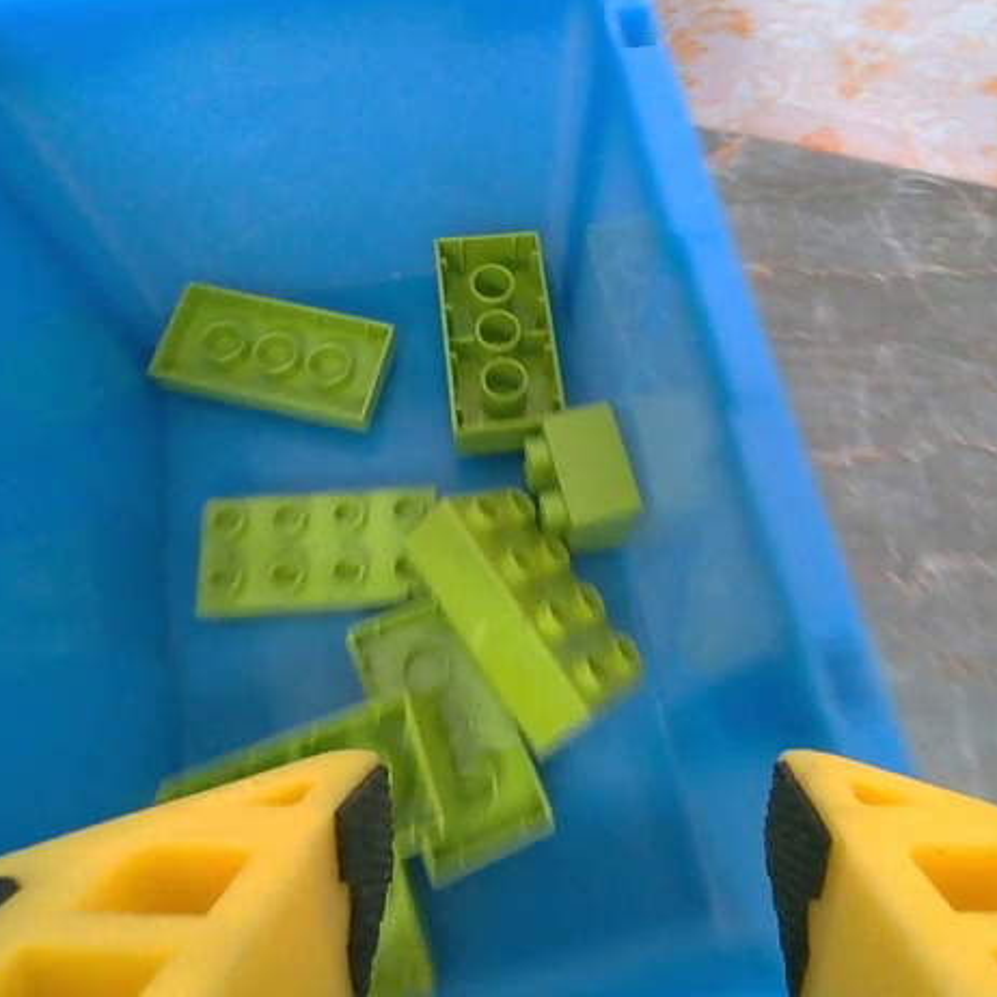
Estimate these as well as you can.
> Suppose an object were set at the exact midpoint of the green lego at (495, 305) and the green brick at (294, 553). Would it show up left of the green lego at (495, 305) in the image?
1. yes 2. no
1
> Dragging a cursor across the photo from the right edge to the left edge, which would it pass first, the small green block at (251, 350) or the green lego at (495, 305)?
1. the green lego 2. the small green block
1
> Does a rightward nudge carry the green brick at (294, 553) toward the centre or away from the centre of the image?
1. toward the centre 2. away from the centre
1
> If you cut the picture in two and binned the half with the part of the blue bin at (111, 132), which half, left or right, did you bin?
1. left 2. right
1
